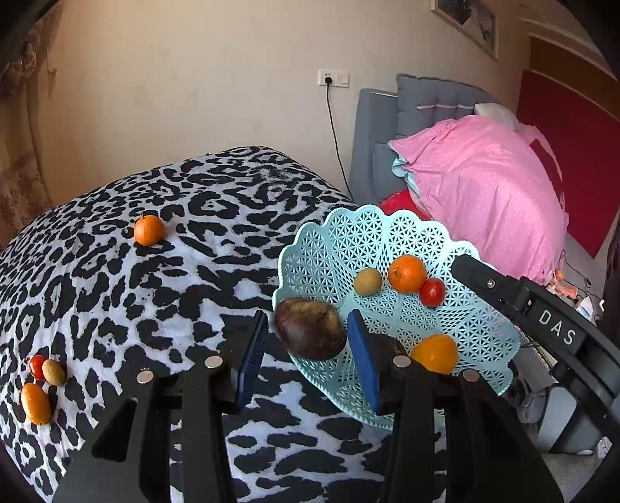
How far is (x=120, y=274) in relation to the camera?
208mm

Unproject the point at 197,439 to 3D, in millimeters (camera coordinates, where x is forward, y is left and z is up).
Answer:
(43, 28, -48)

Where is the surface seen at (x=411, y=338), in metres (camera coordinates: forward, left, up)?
(0.191, -0.094, -0.075)

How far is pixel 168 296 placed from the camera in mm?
201

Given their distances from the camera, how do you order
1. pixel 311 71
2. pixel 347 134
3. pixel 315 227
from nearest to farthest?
pixel 315 227 → pixel 311 71 → pixel 347 134

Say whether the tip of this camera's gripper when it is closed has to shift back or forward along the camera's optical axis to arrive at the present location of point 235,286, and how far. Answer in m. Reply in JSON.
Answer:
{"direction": "forward", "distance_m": 0.089}

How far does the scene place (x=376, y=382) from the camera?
7.1 cm

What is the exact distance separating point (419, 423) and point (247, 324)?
0.166m

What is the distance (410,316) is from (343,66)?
127.2 centimetres

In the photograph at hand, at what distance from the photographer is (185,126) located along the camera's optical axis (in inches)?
33.17

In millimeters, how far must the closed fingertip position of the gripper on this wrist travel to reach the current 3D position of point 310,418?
81

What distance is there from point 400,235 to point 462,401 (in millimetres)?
215

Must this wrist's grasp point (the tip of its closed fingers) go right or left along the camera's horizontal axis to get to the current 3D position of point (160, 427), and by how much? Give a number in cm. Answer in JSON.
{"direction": "left", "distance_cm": 4.8}

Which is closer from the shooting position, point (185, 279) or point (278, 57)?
point (185, 279)

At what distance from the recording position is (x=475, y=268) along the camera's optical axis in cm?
12.6

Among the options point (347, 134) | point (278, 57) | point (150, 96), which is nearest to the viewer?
point (150, 96)

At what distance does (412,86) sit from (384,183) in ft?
1.855

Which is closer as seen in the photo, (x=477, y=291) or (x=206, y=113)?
(x=477, y=291)

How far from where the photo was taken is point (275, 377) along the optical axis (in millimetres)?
161

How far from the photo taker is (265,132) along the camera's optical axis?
40.41 inches

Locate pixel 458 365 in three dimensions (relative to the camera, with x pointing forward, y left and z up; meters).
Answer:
(0.160, -0.131, -0.096)

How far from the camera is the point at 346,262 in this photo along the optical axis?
238mm

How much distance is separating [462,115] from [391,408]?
1.731 metres

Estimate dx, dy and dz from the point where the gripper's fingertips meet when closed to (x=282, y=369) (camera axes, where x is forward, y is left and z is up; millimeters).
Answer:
(36, 18, -52)

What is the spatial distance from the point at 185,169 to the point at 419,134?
45.06 inches

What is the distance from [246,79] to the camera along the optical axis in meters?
0.826

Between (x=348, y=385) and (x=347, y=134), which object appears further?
(x=347, y=134)
